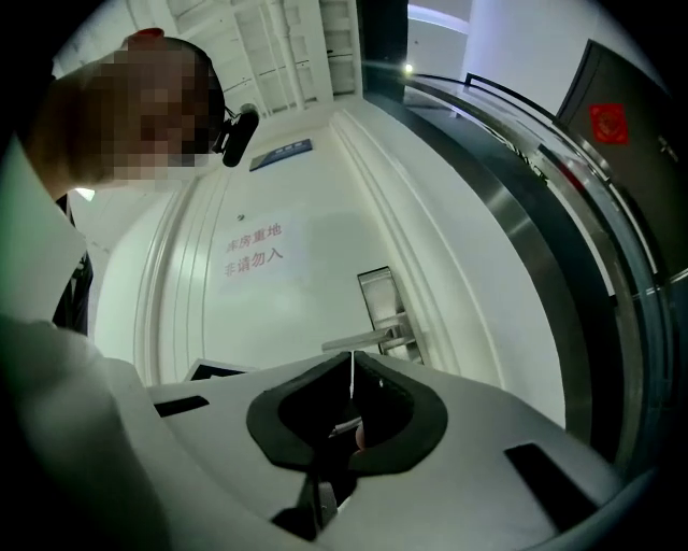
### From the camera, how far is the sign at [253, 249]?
Looks like 38.8 cm.

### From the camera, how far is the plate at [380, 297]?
Looks like 30.4 cm.

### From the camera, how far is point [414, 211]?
Looks like 32.2 cm.

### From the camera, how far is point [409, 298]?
Looks like 29.2 cm.

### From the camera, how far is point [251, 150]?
Looks like 62.1 cm.

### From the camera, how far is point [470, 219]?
Looks like 32.4 cm.

